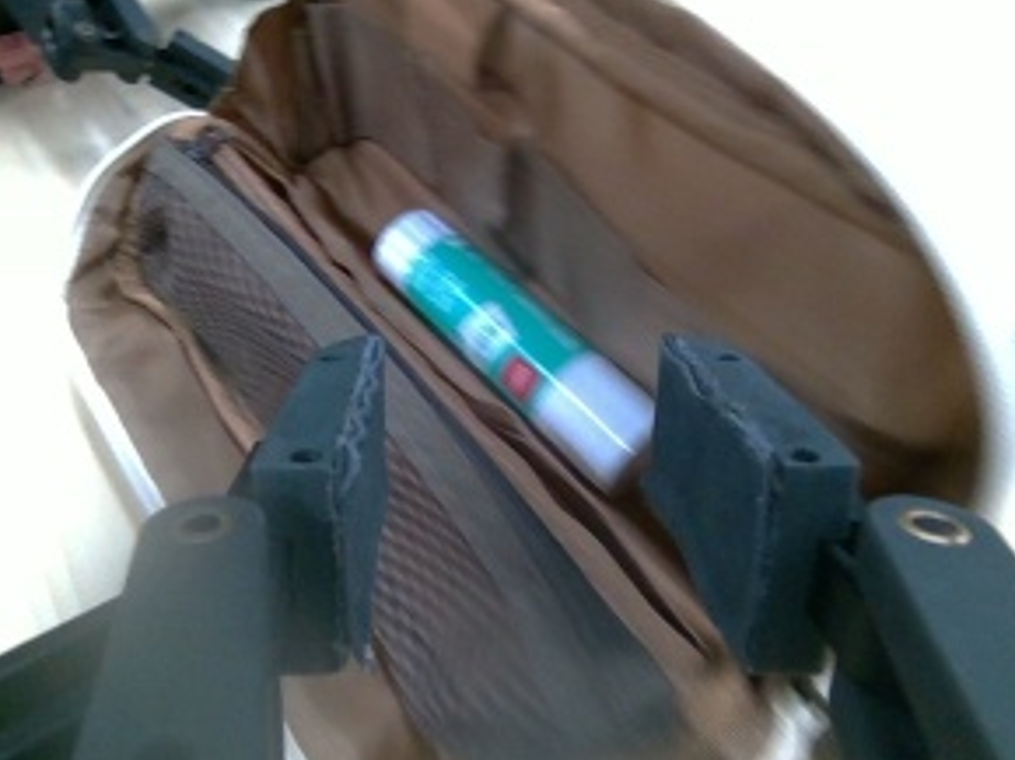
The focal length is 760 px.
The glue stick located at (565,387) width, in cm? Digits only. 2.2
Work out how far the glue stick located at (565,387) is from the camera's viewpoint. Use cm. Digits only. 18.1
